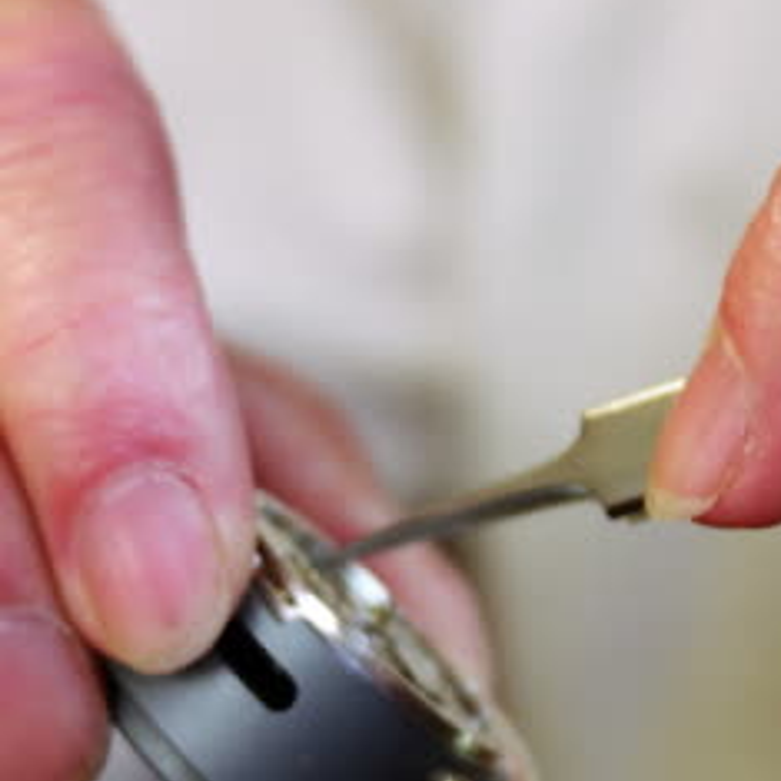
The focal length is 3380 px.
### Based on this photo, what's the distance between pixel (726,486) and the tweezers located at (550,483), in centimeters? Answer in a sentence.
The tweezers located at (550,483) lies at a distance from pixel (726,486) of about 1.3 centimeters.

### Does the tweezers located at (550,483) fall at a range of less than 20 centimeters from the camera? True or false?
False

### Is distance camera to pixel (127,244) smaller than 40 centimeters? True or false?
True

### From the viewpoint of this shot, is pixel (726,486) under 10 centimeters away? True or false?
False

